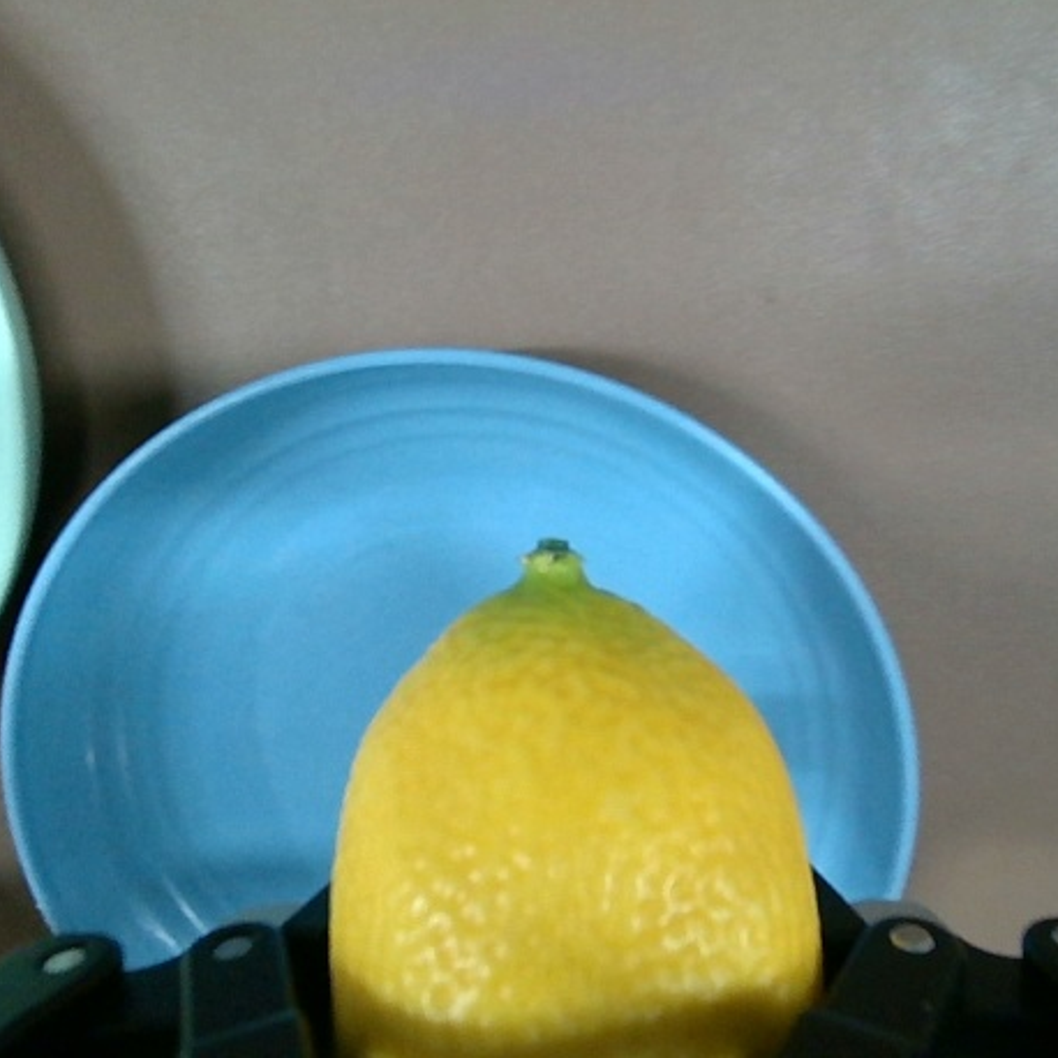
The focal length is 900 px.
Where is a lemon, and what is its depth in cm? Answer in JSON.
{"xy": [574, 867], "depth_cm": 9.2}
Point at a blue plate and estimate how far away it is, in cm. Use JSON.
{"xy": [234, 601], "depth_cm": 19.9}
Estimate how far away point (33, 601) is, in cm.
18.1
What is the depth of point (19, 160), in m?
0.19
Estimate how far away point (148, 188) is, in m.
0.19
